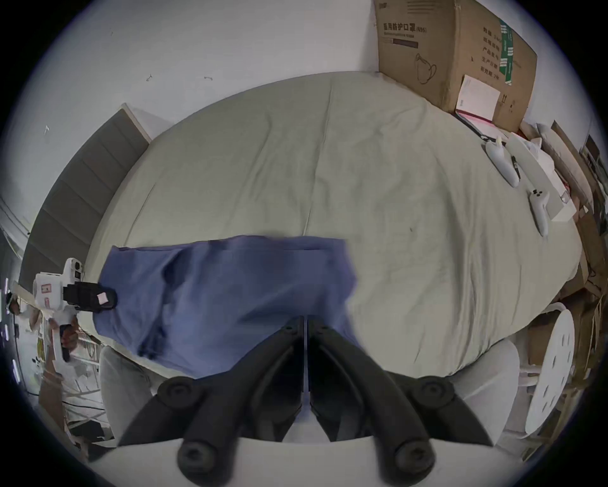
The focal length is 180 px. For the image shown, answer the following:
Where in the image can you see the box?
[456, 49]

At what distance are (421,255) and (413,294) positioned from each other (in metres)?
0.049

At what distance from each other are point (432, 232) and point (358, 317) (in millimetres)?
144

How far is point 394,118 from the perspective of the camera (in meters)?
0.327

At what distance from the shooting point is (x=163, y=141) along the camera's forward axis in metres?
0.626

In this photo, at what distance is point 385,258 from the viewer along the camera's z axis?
19.1cm

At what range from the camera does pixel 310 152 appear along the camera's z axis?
0.298 metres

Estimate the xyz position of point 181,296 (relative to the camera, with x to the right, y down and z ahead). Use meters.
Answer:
(-0.167, 0.072, 0.202)

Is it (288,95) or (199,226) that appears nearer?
(199,226)

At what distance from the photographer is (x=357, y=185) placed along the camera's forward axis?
9.67 inches

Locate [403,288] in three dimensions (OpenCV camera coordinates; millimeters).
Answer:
(108, 48, 172)

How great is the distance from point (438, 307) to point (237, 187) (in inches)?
13.43

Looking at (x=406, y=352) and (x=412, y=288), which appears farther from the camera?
(x=412, y=288)

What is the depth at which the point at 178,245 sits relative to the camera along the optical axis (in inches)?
10.15

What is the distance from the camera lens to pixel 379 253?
196 millimetres

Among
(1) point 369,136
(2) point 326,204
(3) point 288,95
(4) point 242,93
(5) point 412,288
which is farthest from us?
(4) point 242,93

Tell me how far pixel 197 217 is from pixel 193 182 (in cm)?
12.2

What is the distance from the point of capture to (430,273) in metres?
0.172
